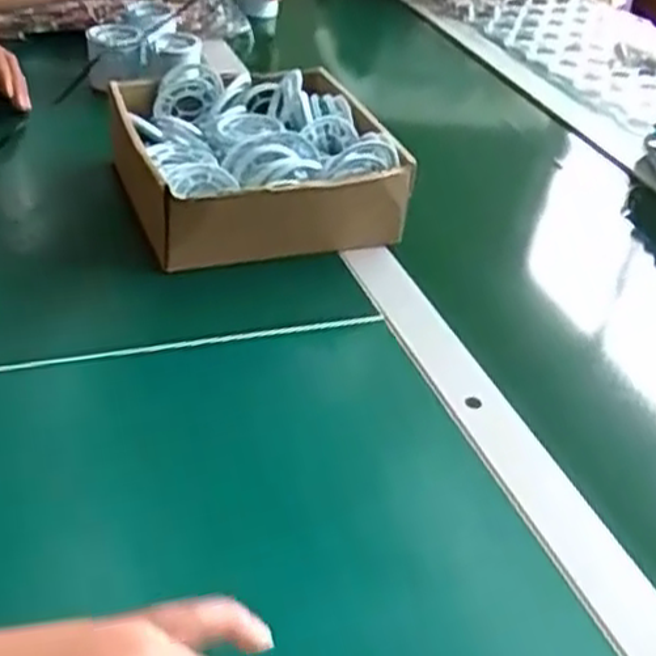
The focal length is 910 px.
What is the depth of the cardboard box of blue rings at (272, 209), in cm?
78.6
